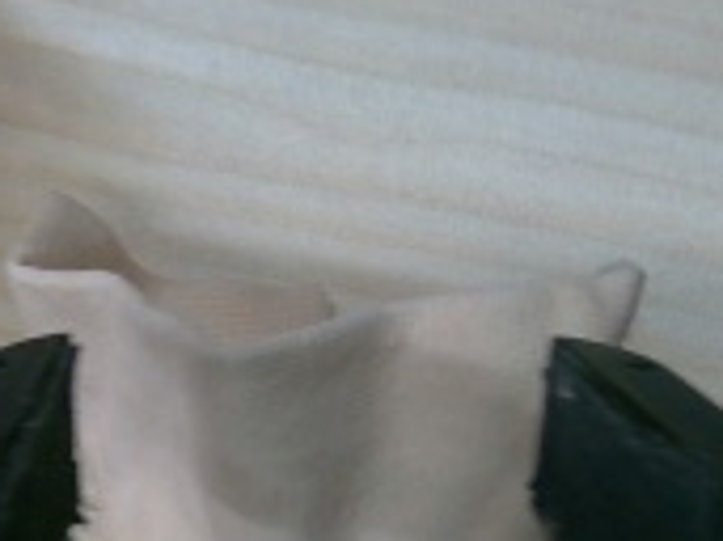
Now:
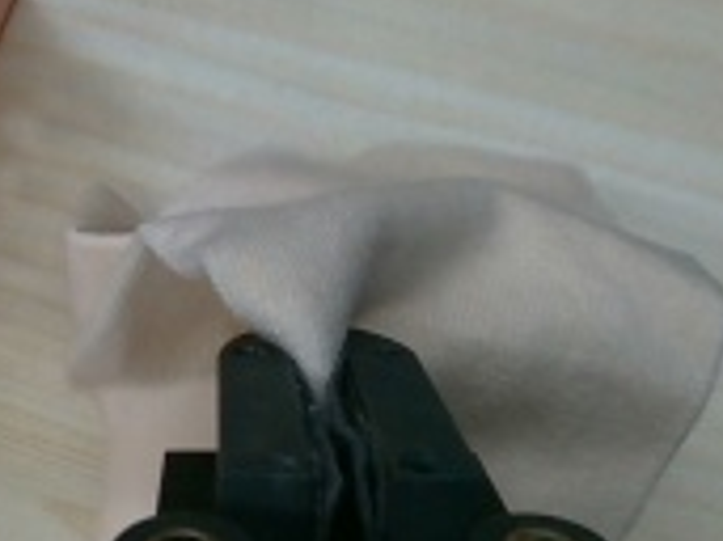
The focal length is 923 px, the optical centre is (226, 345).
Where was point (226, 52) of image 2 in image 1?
[192, 18]
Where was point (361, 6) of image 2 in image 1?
out of view
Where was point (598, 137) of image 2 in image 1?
[651, 91]
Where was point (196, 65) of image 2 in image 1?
[158, 37]
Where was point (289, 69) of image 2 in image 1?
[268, 34]
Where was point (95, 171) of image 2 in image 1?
[47, 172]
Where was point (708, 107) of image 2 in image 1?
out of view
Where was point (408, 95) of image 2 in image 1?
[412, 54]
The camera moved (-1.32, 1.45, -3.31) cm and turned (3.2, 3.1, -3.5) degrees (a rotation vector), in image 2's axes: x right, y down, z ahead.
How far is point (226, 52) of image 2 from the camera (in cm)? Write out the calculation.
Match in image 1: (192, 18)
Lens distortion: small
Corrected for the turn = (192, 18) rotated by (-3.2, -3.1, 3.5) degrees = (161, 71)
Shift in x = 161 - 226 = -65 px
Pixels from centre = 161 - 226 = -65 px
Depth = (focal length · move right - pixels from centre · move ahead) / shift = (923 · (-1.32) - (-65) · (-3.31)) / (-65) = (-1218.36 - 215.15) / (-65) = -1433.51 / (-65) = 22.1 cm
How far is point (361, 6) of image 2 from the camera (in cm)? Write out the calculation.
Match in image 1: out of view, so can't triangulate
Depth by eye ≈ 21.7 cm
